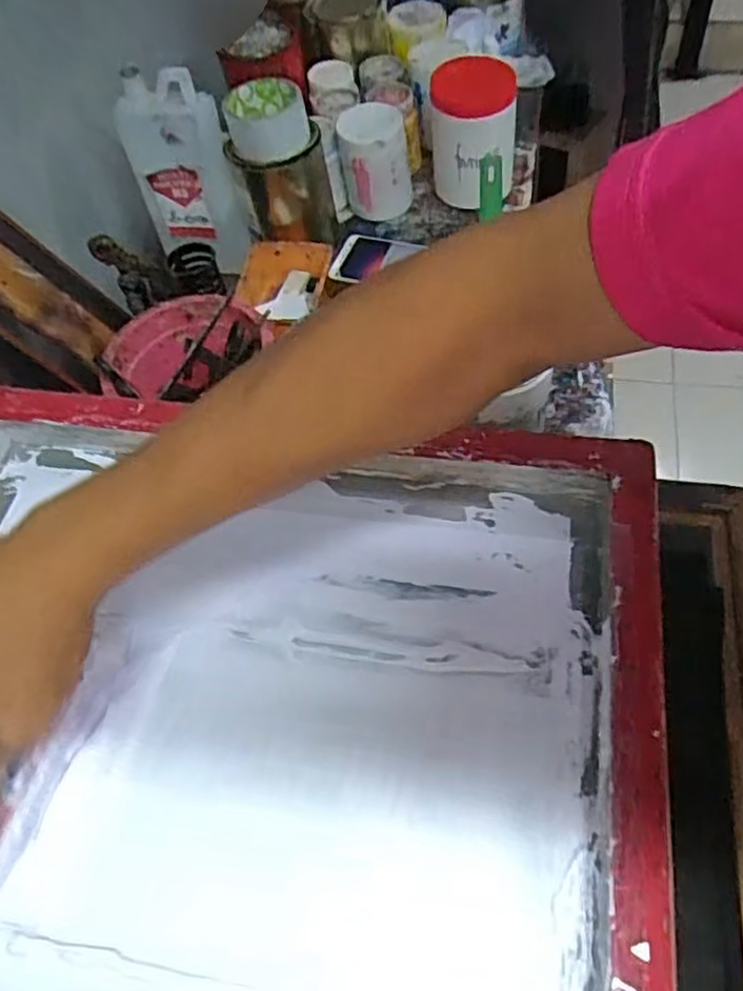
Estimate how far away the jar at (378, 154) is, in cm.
88.2
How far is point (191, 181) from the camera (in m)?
0.759
